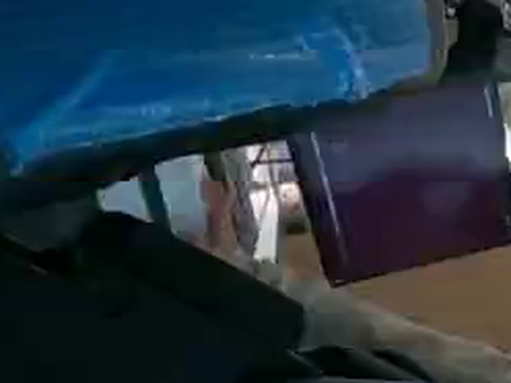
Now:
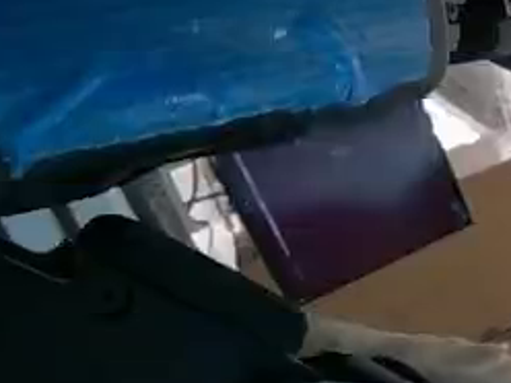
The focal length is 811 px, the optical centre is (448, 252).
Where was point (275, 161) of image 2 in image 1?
[347, 141]
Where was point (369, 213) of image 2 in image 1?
[425, 210]
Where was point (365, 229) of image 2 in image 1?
[418, 225]
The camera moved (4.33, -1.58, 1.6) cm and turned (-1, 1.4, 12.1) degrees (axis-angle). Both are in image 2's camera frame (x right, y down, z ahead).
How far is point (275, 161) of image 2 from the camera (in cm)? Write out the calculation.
Match in image 1: (347, 141)
Lens distortion: small
Without the rotation = (347, 141) rotated by (1, -1.4, -12.1) degrees = (304, 152)
Disparity in x = 304 - 275 = 29 px
Pixels from centre = 304 - 448 = -144 px
Depth = (focal length * move right - pixels from centre * move ahead) / disparity = (811 * 4.33 - (-144) * 1.6) / 29 = (3511.63 - (-230.4)) / 29 = 3742.03 / 29 = 129.0 cm
